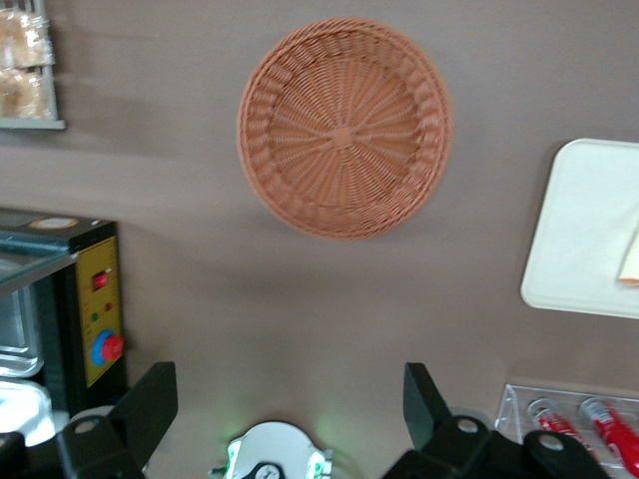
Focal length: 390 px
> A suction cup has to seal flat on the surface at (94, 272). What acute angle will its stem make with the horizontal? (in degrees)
around 2°
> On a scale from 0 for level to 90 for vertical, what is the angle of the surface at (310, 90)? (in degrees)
around 5°
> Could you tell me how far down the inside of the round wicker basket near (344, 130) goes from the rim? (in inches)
around 1.8 inches
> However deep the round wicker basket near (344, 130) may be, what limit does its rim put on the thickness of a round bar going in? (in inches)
around 10.9 inches
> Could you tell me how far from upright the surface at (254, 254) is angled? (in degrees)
around 90°
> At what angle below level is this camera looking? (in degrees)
around 73°
